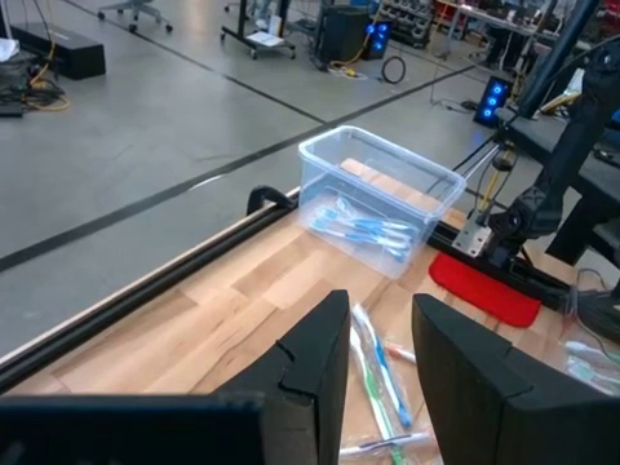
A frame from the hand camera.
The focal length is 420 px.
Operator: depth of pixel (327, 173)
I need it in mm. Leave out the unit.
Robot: 653
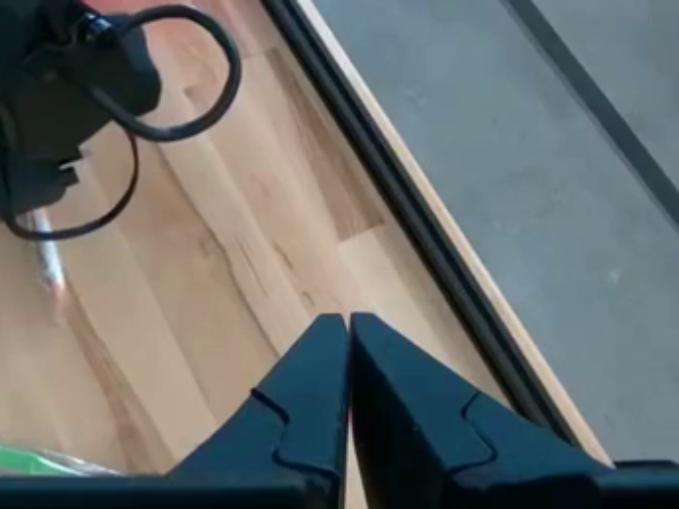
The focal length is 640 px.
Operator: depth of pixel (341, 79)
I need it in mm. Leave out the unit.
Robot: 502
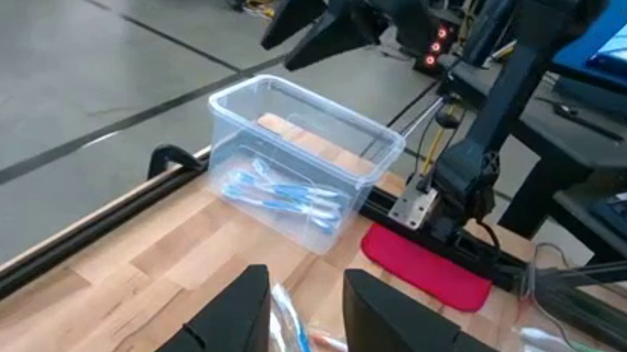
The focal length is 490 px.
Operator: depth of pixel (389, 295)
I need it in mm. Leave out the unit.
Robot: 91
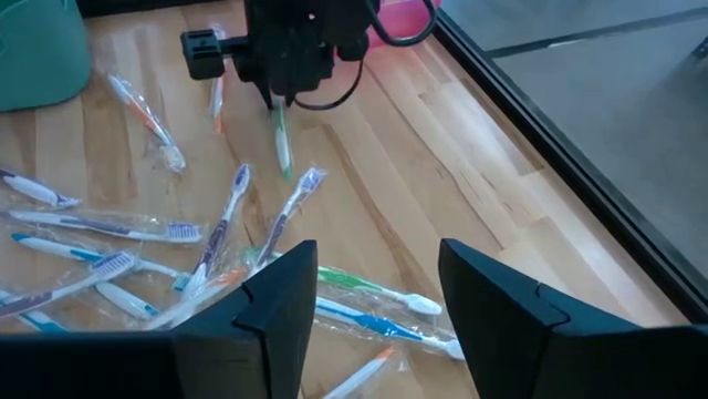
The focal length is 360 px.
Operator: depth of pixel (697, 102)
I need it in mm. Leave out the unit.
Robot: 1979
